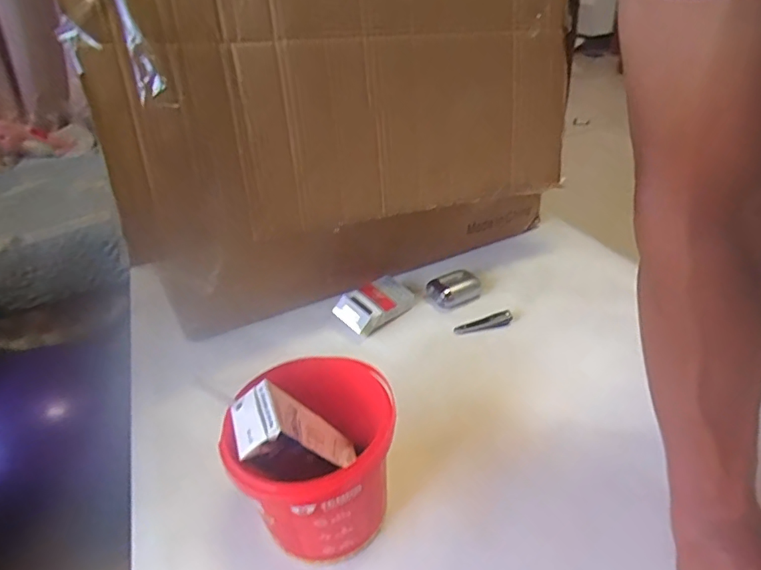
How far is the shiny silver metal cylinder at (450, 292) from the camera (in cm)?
71.2
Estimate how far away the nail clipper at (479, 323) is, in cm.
66.2
